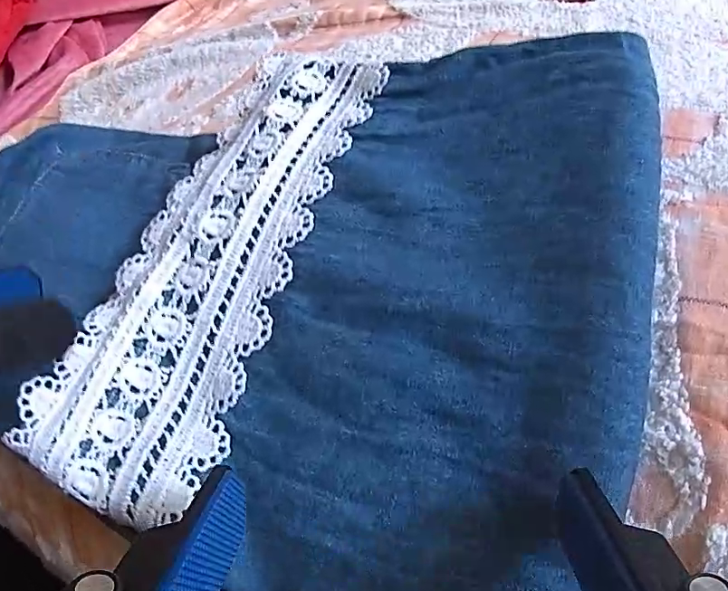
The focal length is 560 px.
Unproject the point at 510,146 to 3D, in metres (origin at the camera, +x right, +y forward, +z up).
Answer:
(0.049, 0.180, 0.051)

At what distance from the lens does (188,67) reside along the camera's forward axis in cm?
41.6

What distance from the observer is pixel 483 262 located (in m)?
0.159

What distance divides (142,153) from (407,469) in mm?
202

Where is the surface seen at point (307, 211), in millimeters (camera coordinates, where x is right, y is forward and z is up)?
(-19, 189, 29)

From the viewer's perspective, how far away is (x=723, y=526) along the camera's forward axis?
108 millimetres

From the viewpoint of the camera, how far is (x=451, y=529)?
0.124 m

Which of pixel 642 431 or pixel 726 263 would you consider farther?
pixel 726 263

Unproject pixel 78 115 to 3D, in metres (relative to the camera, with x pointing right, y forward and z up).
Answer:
(-0.264, 0.446, 0.169)

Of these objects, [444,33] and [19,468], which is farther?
[444,33]

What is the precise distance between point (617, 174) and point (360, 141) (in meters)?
0.094

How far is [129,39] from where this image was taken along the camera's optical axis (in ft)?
1.984

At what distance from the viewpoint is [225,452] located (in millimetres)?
152

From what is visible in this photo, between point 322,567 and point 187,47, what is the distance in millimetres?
456

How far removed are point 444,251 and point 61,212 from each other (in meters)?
0.181

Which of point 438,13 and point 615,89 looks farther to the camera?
point 438,13

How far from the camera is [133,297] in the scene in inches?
7.05

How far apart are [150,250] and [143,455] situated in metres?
0.077

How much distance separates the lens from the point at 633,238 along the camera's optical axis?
144mm

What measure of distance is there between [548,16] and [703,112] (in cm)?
15.5

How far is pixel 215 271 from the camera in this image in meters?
0.181

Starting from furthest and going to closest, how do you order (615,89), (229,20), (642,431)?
(229,20) > (615,89) > (642,431)

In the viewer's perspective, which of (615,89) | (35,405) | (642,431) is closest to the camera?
(642,431)
